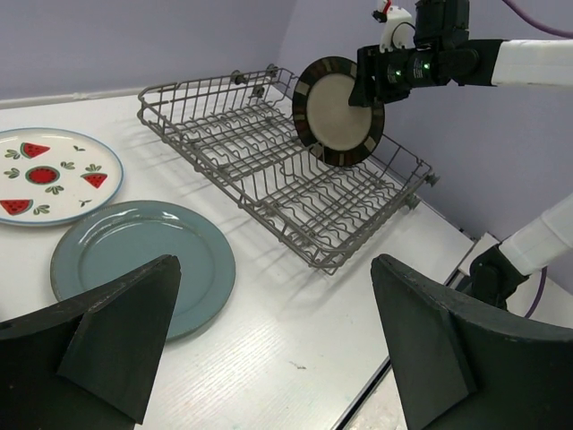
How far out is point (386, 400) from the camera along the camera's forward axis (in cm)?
44.4

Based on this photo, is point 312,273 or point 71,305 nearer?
point 71,305

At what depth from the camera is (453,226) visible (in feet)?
2.73

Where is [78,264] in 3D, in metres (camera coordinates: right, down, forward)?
(-0.256, 0.054, 0.422)

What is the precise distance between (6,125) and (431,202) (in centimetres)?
87.3

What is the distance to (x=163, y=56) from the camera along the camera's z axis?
2.515 feet

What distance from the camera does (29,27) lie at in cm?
56.3

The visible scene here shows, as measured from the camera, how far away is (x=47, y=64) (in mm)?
616

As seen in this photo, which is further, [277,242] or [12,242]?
[277,242]

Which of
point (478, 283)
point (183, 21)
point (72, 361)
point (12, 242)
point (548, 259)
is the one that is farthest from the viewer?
point (183, 21)

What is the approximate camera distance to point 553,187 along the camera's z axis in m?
0.69

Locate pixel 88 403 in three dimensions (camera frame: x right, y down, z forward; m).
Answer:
(-0.048, 0.044, 0.084)

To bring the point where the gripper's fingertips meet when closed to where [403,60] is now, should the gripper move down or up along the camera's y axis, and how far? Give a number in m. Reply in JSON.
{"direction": "up", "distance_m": 0.263}

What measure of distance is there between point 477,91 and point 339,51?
1.152 ft

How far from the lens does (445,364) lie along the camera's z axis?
0.269ft

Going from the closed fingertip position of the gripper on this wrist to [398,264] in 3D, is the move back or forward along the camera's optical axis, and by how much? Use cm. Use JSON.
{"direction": "back", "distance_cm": 2.5}

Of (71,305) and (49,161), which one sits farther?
(49,161)

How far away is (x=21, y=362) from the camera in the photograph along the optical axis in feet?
0.21

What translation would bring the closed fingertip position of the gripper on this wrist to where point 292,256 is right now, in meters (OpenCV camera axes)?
(0.011, 0.042, 0.416)

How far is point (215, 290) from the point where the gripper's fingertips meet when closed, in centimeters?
33.0

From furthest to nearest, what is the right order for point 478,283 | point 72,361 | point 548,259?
point 478,283 → point 548,259 → point 72,361

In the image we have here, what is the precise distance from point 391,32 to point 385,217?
297mm

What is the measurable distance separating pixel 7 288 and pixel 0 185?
6.48 inches

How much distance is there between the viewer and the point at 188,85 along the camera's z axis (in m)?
0.83

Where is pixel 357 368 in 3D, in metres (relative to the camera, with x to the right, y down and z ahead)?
(0.091, 0.197, 0.464)

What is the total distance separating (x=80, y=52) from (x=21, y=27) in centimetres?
9.4

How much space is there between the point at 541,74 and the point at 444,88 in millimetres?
369
